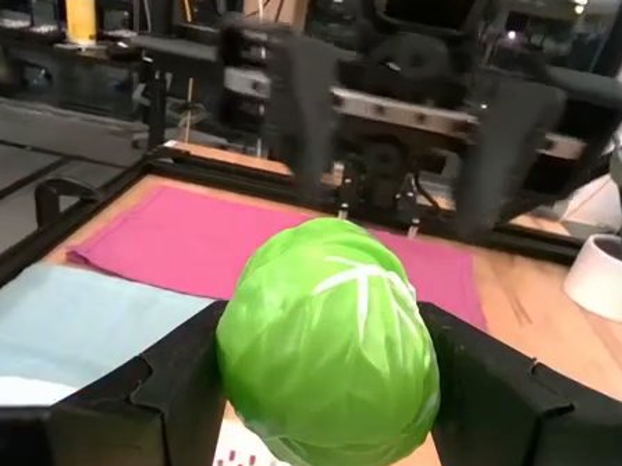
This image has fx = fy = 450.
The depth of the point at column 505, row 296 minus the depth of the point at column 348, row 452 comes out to 49.9 centimeters.
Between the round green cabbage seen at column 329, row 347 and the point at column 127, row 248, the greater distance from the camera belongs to the point at column 127, row 248.
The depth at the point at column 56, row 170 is 249.3 centimeters.
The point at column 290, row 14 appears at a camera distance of 111.2 centimeters.
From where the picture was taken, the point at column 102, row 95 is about 333.0 centimeters away.
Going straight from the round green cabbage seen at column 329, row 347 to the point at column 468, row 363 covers 2.4 centimeters.
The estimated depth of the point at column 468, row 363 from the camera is 7.6 centimeters.
